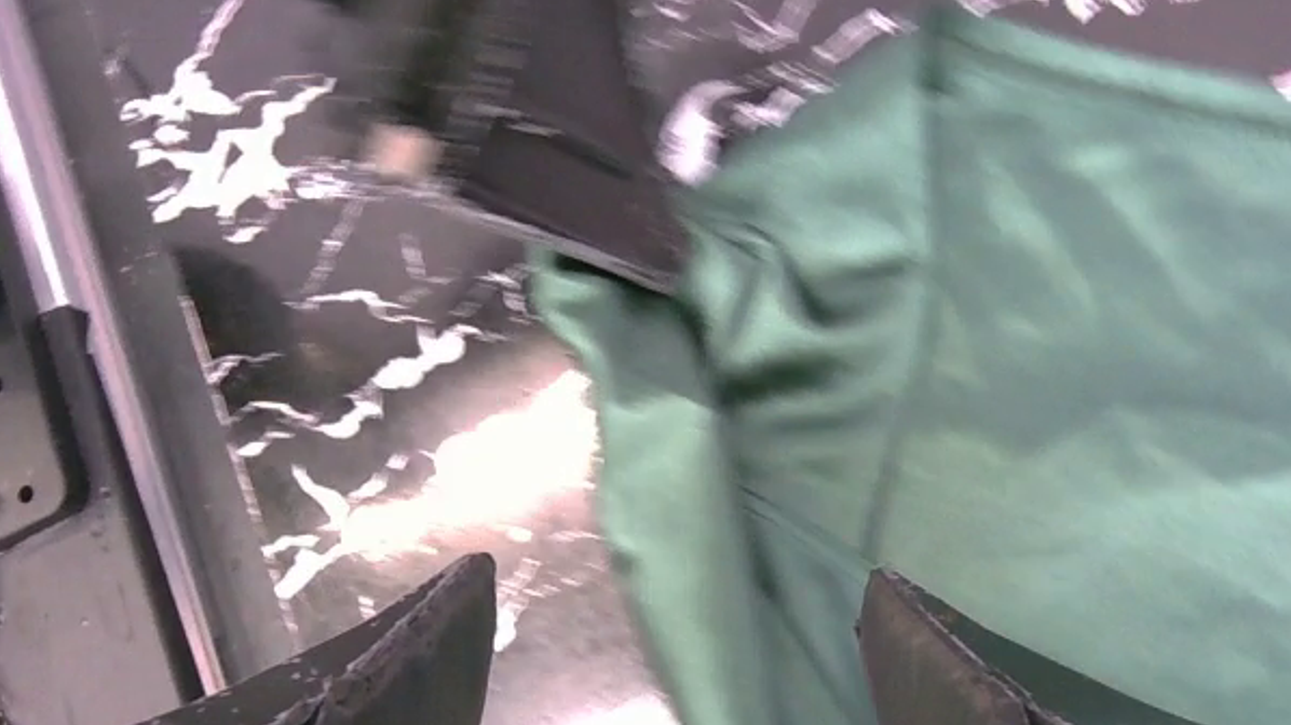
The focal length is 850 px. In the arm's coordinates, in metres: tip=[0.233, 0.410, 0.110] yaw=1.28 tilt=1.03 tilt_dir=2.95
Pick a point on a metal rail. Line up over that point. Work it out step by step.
Metal rail: at (65, 272)
Where the gripper would land: (721, 590)
Error right in the image ≈ -0.232 m
Error up in the image ≈ 0.113 m
Image right, in the arm's axes = (cos(yaw), sin(yaw)) = (cos(1.28), sin(1.28)) = (0.287, 0.958)
Image up, in the arm's axes = (-sin(yaw), cos(yaw)) = (-0.958, 0.287)
Move = error right × image right + error up × image up = -0.232 × (0.287, 0.958) + 0.113 × (-0.958, 0.287) = (-0.175, -0.190) m
Target = tip + move = (0.233, 0.410) + (-0.175, -0.190) = (0.058, 0.220) m
Distance to move = √((-0.175)² + (-0.190)²) = 0.258 m
Lined up before moving (within 0.02 m)? 0.258 ≥ 0.02, so no
